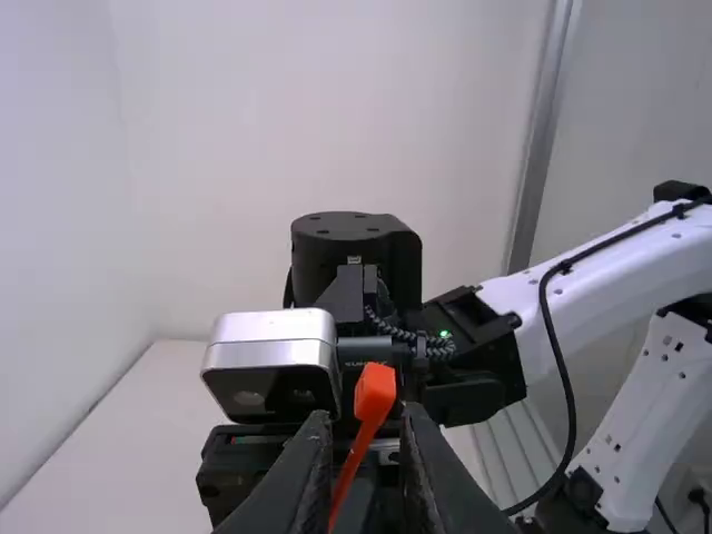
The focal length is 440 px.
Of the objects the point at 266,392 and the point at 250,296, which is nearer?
the point at 266,392

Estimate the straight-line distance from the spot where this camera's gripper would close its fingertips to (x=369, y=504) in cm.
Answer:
7.6

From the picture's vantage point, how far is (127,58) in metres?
0.79

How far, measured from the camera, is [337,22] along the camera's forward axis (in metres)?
0.76

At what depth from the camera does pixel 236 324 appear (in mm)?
144

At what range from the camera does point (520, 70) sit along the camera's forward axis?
2.572 ft

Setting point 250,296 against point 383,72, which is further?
point 250,296

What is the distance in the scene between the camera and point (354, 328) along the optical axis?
0.15m

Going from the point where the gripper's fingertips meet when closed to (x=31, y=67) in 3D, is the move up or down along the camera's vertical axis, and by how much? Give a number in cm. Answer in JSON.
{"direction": "up", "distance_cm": 32.7}

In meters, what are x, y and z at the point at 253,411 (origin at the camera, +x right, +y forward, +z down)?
(-0.041, 0.157, 0.051)

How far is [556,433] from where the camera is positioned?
0.77m

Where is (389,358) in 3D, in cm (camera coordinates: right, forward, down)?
(0.8, 15.0, 3.0)

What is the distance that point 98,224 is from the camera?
785mm

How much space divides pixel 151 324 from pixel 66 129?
1.502 ft

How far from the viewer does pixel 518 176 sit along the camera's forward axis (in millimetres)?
848

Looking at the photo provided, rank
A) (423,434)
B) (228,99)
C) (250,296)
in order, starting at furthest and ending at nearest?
(250,296), (228,99), (423,434)

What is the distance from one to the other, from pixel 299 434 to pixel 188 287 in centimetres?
95.3

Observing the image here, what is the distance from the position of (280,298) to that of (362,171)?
1.071 ft

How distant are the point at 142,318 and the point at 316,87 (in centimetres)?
62.1

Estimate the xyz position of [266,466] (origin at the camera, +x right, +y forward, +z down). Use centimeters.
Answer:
(-3.9, 16.8, 7.6)

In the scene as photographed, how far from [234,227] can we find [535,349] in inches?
29.22

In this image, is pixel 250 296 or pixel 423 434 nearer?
pixel 423 434

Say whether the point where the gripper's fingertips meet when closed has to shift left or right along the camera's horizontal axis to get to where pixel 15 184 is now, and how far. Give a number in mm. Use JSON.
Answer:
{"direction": "left", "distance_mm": 485}

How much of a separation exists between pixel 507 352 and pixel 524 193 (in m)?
0.64

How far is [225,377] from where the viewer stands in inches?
5.45

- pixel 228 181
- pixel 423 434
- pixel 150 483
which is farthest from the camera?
pixel 228 181

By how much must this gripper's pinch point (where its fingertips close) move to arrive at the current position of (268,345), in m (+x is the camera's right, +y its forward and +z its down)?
(-0.031, 0.043, -0.011)
